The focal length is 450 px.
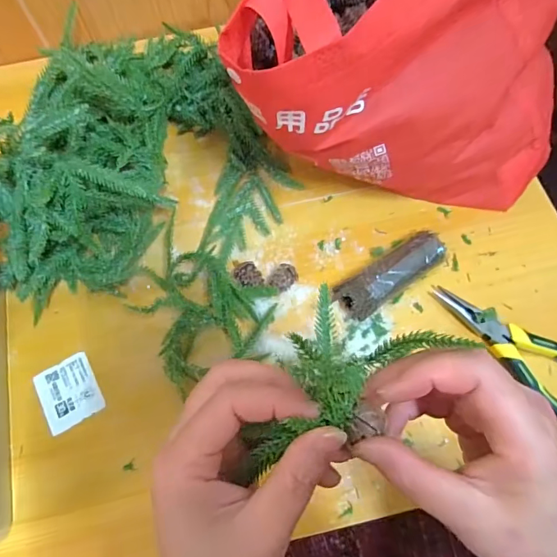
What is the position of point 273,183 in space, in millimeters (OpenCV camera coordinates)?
(-5, -102, 482)

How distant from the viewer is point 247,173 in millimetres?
485

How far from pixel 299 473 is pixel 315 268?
276mm

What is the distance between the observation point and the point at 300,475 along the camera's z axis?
178mm

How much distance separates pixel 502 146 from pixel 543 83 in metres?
0.069

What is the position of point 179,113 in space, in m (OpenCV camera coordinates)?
(-0.109, -0.182, 0.494)

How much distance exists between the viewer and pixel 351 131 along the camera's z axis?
1.168ft

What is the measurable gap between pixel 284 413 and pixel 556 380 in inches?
12.42

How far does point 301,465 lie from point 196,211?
1.116 ft

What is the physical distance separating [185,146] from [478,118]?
12.08 inches

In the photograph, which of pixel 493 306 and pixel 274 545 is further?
pixel 493 306

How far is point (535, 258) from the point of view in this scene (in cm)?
43.0

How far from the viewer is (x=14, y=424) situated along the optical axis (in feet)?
1.282

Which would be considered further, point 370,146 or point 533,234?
point 533,234

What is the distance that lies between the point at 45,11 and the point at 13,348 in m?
0.412

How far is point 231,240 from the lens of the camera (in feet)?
1.460

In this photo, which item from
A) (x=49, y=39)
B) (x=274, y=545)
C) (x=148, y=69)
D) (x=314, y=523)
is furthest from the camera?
(x=49, y=39)

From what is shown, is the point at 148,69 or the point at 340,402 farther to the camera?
the point at 148,69

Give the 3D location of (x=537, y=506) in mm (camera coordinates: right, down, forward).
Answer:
(100, 88, 172)

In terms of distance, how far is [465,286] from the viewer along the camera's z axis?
1.395 ft

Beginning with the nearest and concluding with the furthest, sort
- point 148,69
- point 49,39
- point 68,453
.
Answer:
point 68,453 < point 148,69 < point 49,39

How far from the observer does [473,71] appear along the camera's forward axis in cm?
35.6

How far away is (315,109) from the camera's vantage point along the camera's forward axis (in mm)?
313
